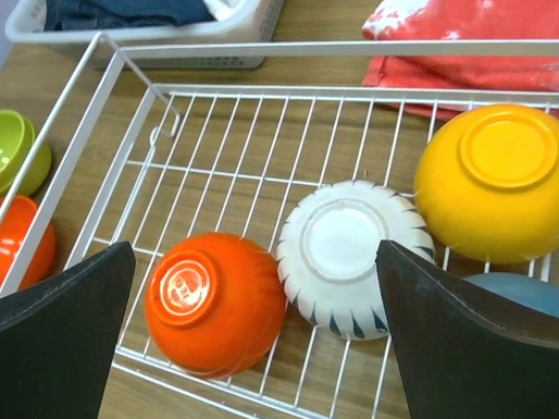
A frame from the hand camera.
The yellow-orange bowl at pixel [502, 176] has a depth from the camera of 249 mm.
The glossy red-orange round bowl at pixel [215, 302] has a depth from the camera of 280 mm.
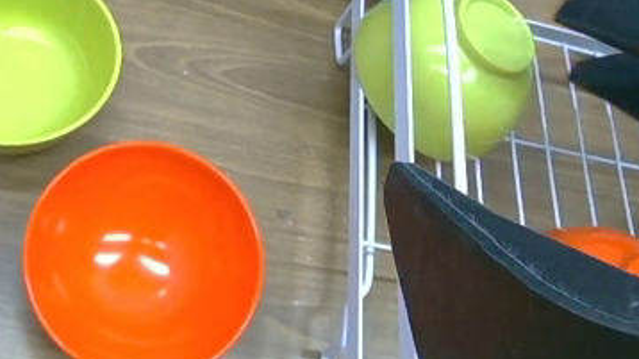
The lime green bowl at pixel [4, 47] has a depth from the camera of 398 mm.
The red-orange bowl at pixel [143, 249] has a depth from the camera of 355 mm.
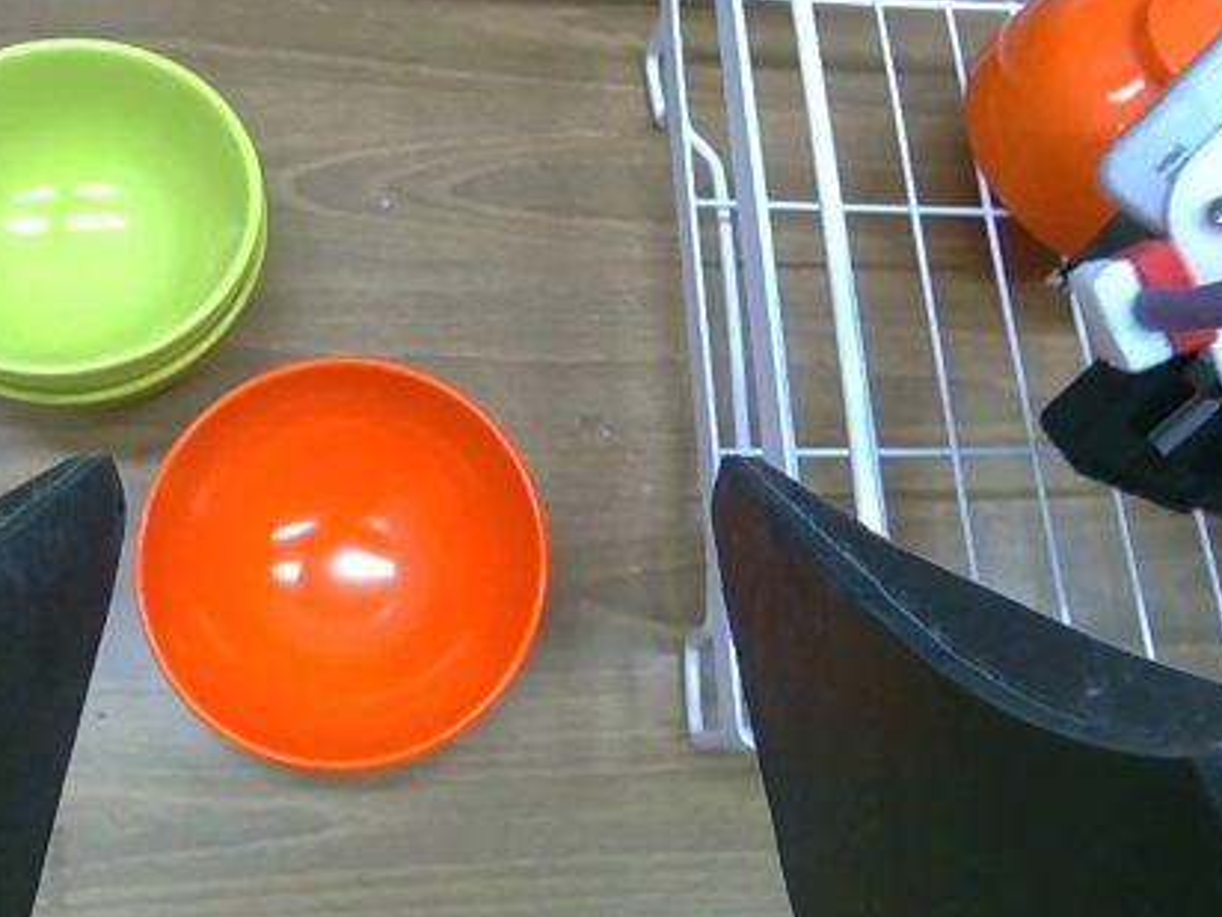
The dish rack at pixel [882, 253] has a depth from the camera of 434 mm.
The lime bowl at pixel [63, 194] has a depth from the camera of 365 mm.
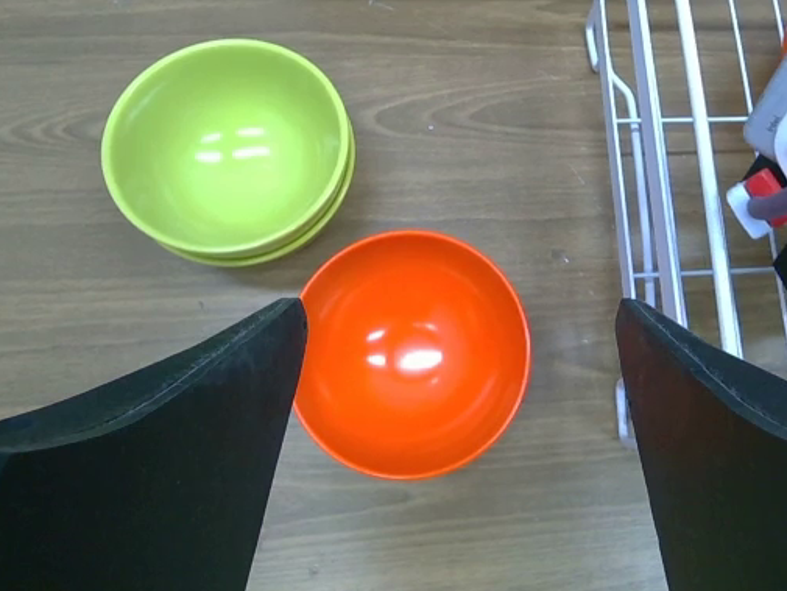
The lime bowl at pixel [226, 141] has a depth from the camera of 316 mm.
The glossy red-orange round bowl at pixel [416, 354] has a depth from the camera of 309 mm.
